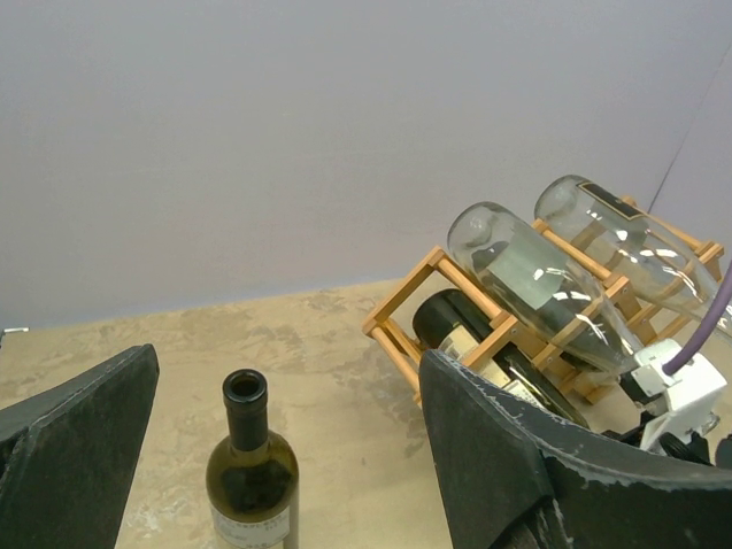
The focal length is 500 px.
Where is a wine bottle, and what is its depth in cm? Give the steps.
Location: (253, 465)
Endpoints: (209, 458), (295, 458)
Size in pixels = 295 - 209 = 86 px
Actual size ≈ 6.7 cm
Depth = focal length * actual size / size in pixels = 500 * 6.7 / 86 = 39.0 cm
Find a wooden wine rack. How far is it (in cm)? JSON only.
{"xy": [405, 348], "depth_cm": 53.8}
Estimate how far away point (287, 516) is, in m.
0.391
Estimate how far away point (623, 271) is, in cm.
54.3
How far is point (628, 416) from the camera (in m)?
0.664
